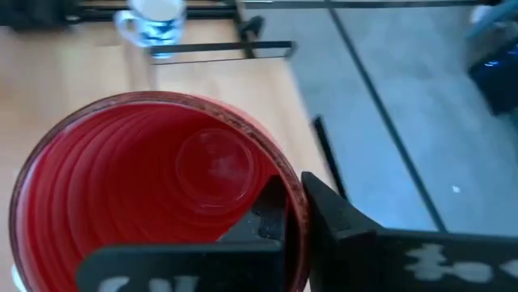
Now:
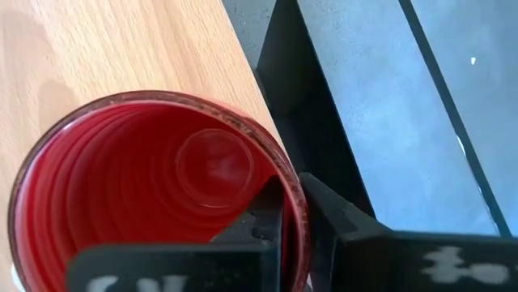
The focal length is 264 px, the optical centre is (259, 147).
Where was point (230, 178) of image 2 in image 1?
moved
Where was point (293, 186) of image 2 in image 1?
on the gripper
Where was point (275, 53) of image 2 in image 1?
hidden
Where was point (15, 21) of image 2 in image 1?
hidden
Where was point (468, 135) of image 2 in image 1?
hidden
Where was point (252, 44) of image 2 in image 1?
hidden
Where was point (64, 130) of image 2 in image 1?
moved
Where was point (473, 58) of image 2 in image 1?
[455, 187]
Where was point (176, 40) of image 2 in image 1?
[295, 165]
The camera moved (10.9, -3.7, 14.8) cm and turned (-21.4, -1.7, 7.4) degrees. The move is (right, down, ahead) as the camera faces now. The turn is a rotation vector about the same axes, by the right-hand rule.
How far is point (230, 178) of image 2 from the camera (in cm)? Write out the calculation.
In image 1: it moved, so can't triangulate
Depth by eye ≈ 15.1 cm
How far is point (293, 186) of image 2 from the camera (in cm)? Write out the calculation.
In image 1: it moves with the camera, so can't triangulate
Depth by eye ≈ 8.4 cm
